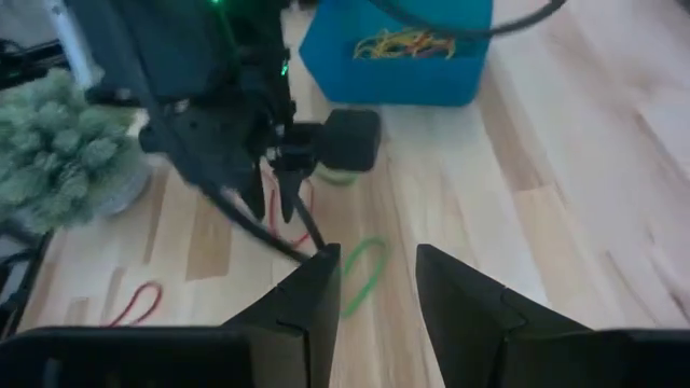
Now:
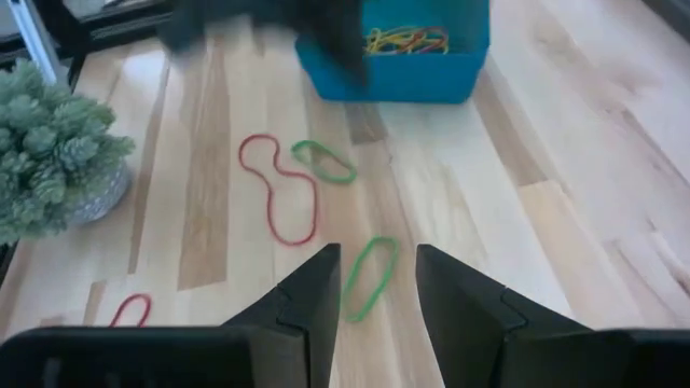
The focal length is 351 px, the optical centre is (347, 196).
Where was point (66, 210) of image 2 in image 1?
[91, 203]
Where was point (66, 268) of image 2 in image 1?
[92, 255]
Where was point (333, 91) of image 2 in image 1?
[338, 92]
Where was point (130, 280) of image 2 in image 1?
[145, 270]
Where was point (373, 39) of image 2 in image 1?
[381, 40]
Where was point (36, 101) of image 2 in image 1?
[62, 107]
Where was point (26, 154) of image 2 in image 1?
[55, 154]
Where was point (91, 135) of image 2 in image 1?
[109, 136]
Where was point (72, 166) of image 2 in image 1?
[94, 165]
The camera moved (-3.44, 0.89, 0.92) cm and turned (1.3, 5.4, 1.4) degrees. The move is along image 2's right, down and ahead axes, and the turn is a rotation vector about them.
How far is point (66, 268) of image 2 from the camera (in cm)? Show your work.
Match in image 1: (92, 255)
Lens distortion: small
Without the rotation = (92, 255) rotated by (-1.3, -5.4, -1.4) degrees = (38, 275)
Parallax in x = 38 - 66 = -28 px
Pixels from centre = 38 - 347 = -309 px
Depth = (focal length * move right - pixels from centre * move ahead) / parallax = (351 * (-3.44) - (-309) * 0.92) / (-28) = (-1207.44 - (-284.28)) / (-28) = -923.16 / (-28) = 33.0 cm
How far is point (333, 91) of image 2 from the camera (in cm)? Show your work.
Match in image 1: (338, 92)
Lens distortion: small
Without the rotation = (338, 92) rotated by (-1.3, -5.4, -1.4) degrees = (302, 101)
Parallax in x = 302 - 333 = -31 px
Pixels from centre = 302 - 347 = -45 px
Depth = (focal length * move right - pixels from centre * move ahead) / parallax = (351 * (-3.44) - (-45) * 0.92) / (-31) = (-1207.44 - (-41.4)) / (-31) = -1166.04 / (-31) = 37.6 cm
